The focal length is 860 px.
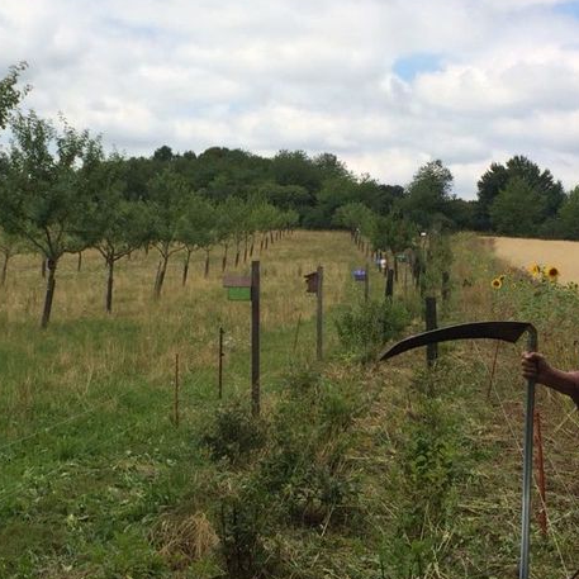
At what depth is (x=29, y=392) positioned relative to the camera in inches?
380

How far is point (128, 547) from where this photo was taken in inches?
158

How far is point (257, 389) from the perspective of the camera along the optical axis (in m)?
7.81

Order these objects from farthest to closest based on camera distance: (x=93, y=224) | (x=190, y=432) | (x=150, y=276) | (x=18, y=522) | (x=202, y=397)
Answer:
(x=150, y=276) → (x=93, y=224) → (x=202, y=397) → (x=190, y=432) → (x=18, y=522)

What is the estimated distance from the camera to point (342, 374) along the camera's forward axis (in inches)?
385

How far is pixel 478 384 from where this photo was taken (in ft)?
32.4

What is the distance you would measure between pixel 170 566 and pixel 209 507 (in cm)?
70

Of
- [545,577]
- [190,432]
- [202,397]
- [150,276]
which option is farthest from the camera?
[150,276]

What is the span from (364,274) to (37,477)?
9.05 m

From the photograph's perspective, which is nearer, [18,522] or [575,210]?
[18,522]

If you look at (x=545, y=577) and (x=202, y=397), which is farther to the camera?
(x=202, y=397)

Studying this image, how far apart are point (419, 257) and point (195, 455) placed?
1600 centimetres

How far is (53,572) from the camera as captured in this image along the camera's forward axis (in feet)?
16.3

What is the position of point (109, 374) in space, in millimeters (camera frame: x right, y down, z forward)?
(-2279, 1065, 10959)

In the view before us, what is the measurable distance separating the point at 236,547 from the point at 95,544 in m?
1.04

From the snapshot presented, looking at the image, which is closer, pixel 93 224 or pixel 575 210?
pixel 93 224

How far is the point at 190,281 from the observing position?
3060 centimetres

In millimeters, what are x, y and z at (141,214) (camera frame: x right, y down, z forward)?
(-3987, -2003, 22908)

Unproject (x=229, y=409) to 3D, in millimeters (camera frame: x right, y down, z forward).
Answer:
(-469, 924, 6822)

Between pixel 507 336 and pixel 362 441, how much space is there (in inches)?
160

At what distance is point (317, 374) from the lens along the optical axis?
30.2ft

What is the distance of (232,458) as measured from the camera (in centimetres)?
661

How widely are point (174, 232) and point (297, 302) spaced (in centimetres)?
506
